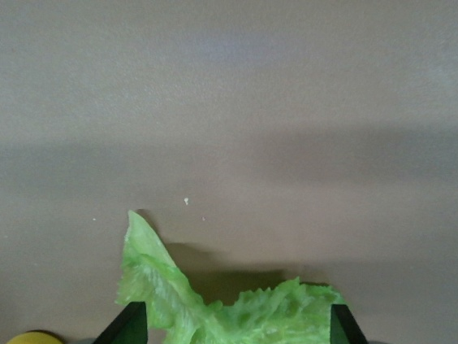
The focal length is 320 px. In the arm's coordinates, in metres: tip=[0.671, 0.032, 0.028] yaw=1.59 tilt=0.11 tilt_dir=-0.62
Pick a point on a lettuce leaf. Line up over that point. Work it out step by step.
Lettuce leaf: pixel (265, 341)
Going straight down, the gripper lands at: (246, 288)
Offset right in the image: about 0.011 m
Offset up in the image: about -0.036 m
Image right, in the arm's axes = (cos(yaw), sin(yaw)) = (cos(1.59), sin(1.59)) = (-0.019, 1.000)
Image up, in the arm's axes = (-sin(yaw), cos(yaw)) = (-1.000, -0.019)
Move = offset right * image right + offset up * image up = 0.011 * (-0.019, 1.000) + (-0.036) * (-1.000, -0.019) = (0.036, 0.012) m
New position = tip + move = (0.671, 0.032) + (0.036, 0.012) = (0.707, 0.044) m
Length of the move = sqrt(0.036^2 + 0.012^2) = 0.038 m
Lined up to begin with (within 0.02 m)? 0.038 >= 0.02, so no
